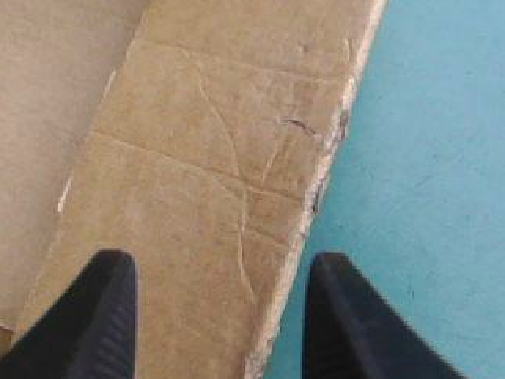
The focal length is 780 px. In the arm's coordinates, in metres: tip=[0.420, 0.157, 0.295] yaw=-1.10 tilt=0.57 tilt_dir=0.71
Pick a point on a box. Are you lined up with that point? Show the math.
Box: at (25, 33)
Where the gripper would land: (258, 286)
Offset right in the image ≈ -0.113 m
Offset up in the image ≈ 0.102 m
Image right, in the arm's axes = (cos(yaw), sin(yaw)) = (cos(-1.10), sin(-1.10)) = (0.454, -0.891)
Image up, in the arm's axes = (-sin(yaw), cos(yaw)) = (0.891, 0.454)
Move = offset right × image right + offset up × image up = -0.113 × (0.454, -0.891) + 0.102 × (0.891, 0.454) = (0.040, 0.147) m
Target = tip + move = (0.420, 0.157) + (0.040, 0.147) = (0.460, 0.304) m
Length of the move = √(0.040² + 0.147²) = 0.152 m
Lined up (within 0.02 m)? 0.152 ≥ 0.02, so no
